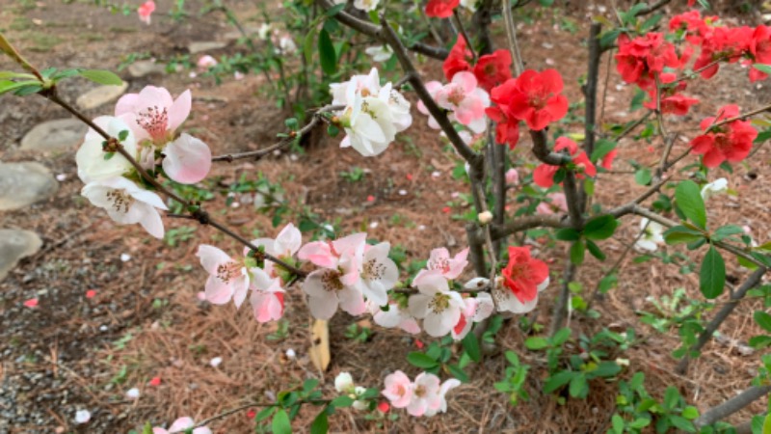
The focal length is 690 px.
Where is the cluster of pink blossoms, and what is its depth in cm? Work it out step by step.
Pixel: (148, 149)
Endpoints: (108, 213), (185, 92)
Size in pixels = sqrt((185 - 108)^2 + (213 - 92)^2) = 143 px
Physical size: about 7.0 cm
Depth = focal length * physical size / size in pixels = 690 * 7.0 / 143 = 33.8 cm
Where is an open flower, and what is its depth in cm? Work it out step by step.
Pixel: (127, 203)
Endpoints: (86, 184), (162, 222)
Size in pixels = sqrt((162 - 86)^2 + (222 - 184)^2) = 85 px
Physical size: about 4.1 cm
Depth = focal length * physical size / size in pixels = 690 * 4.1 / 85 = 33.3 cm
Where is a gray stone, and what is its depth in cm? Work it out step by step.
Pixel: (55, 135)
Endpoints: (21, 142), (88, 128)
Size in pixels = sqrt((88 - 21)^2 + (142 - 128)^2) = 68 px
Physical size: about 11.5 cm
Depth = focal length * physical size / size in pixels = 690 * 11.5 / 68 = 116.7 cm
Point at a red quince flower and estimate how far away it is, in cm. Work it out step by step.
Pixel: (724, 138)
Endpoints: (700, 153), (748, 122)
Size in pixels = sqrt((748 - 700)^2 + (153 - 122)^2) = 57 px
Physical size: about 4.0 cm
Depth = focal length * physical size / size in pixels = 690 * 4.0 / 57 = 48.4 cm
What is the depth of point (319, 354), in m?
0.74
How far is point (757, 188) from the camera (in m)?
0.92
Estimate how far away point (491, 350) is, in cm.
69.9
